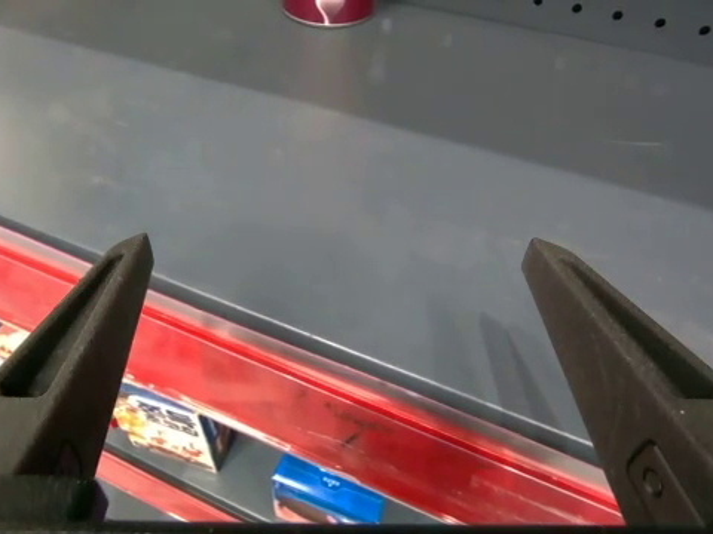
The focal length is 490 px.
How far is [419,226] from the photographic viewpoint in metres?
0.194

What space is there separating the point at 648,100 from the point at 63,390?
0.960 feet

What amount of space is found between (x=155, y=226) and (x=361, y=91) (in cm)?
13.0

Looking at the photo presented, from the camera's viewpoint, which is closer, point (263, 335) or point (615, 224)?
point (263, 335)

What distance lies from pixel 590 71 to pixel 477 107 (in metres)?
0.078

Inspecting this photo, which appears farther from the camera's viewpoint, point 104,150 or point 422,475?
point 104,150

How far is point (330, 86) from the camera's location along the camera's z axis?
251 millimetres

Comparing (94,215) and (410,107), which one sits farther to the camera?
(410,107)

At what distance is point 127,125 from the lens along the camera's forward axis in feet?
0.715

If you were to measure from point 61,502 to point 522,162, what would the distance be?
213mm

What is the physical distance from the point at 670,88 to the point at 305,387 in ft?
0.827

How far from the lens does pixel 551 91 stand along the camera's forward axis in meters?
0.262

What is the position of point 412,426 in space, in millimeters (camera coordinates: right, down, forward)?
(17, 50, 154)

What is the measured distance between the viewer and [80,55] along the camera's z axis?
0.827 ft

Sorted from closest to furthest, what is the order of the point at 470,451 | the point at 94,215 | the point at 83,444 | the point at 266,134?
1. the point at 83,444
2. the point at 470,451
3. the point at 94,215
4. the point at 266,134

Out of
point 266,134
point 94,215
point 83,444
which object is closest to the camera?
point 83,444

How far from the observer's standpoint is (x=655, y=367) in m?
0.090

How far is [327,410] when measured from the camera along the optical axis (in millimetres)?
161

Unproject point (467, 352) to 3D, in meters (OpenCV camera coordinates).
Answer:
(0.035, 0.027, 0.160)

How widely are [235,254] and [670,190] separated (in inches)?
7.27

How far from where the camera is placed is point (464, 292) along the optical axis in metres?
0.175

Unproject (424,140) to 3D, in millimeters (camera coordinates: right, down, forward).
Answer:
(30, -58, 228)

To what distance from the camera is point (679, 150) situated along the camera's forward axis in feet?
0.785
